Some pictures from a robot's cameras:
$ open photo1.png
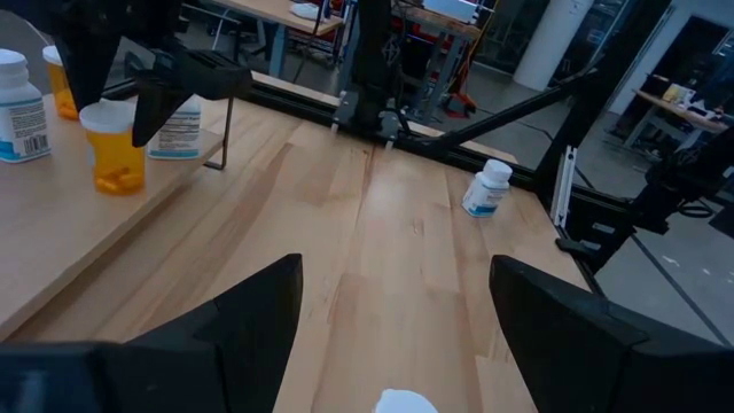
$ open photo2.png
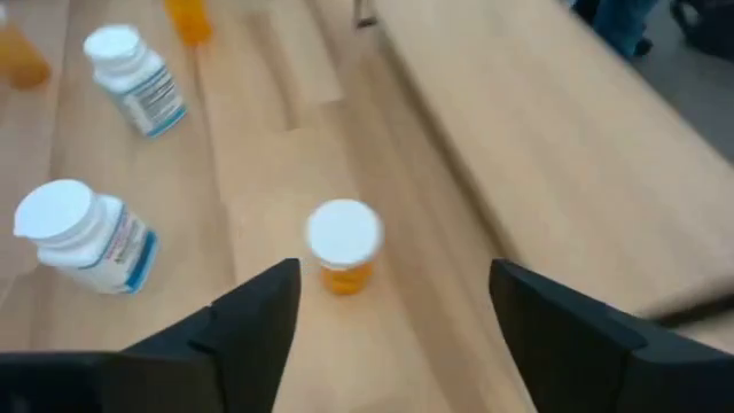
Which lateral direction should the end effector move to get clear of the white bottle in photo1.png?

right

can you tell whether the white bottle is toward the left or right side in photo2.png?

left

